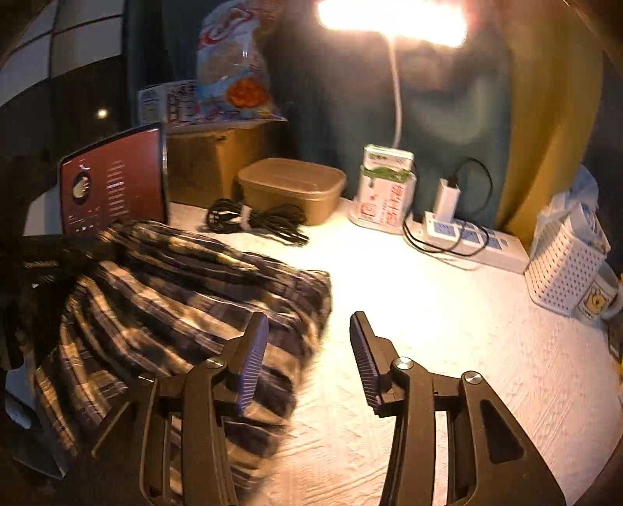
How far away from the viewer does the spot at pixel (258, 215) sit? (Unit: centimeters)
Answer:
33.1 cm
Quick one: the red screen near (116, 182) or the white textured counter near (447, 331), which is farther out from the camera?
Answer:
The red screen
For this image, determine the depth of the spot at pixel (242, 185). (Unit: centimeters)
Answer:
36.5 cm
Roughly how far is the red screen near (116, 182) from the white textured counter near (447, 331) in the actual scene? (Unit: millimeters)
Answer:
497 mm
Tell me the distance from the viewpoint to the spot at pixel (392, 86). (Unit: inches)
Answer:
9.9 in
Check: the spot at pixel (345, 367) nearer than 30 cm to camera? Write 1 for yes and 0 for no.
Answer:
1
